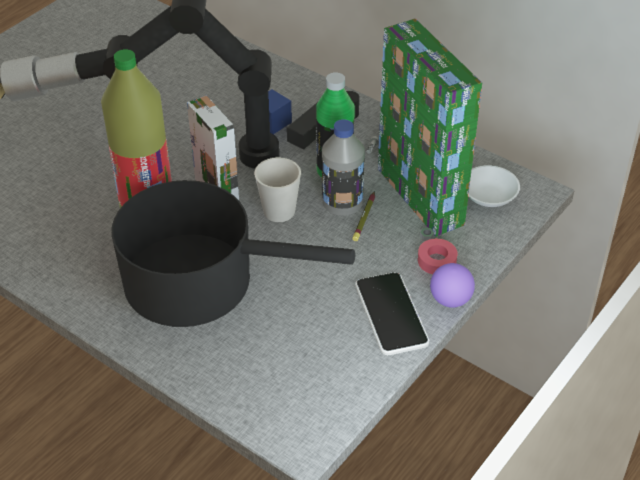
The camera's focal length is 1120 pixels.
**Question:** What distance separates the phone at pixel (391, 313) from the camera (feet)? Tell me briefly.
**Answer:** Around 5.4 feet.

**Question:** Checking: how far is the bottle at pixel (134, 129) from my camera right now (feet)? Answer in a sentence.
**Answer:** I'd estimate 5.4 feet.

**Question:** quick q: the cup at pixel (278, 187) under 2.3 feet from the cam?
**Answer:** nope

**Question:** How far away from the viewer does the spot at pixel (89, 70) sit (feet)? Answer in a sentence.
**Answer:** I'd estimate 5.8 feet.

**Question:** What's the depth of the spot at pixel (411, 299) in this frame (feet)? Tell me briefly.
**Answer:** Depth: 5.5 feet.

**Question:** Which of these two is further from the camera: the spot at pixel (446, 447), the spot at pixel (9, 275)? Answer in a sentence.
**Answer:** The spot at pixel (446, 447) is the more distant one.

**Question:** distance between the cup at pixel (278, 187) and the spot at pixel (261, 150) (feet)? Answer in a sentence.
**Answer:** They're about 0.5 feet apart.

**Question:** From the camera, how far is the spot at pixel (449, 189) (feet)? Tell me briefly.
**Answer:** Looks like 5.6 feet.

